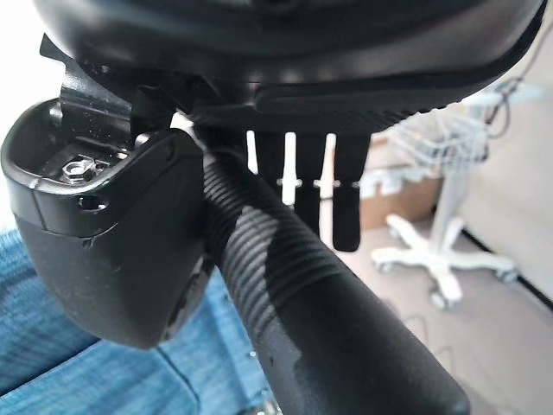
[request] Depth to the spot at pixel (101, 317), please. Answer in mm. Roughly is fine.
[reply] 74 mm
[request] Depth estimate for the spot at pixel (510, 304), please. Answer in mm. Roughly is fine.
[reply] 862 mm
[request] camera to the spot at pixel (524, 262) distance pls
Answer in mm. Roughly is fine.
[reply] 889 mm
[request] Seen from the camera, which is farther off, the spot at pixel (448, 311) or the spot at pixel (419, 358)?
[reply] The spot at pixel (448, 311)
[request] Measure the spot at pixel (510, 304) to the spot at pixel (419, 358), straight line. Answer in mm. Roughly is fine.
[reply] 1133 mm
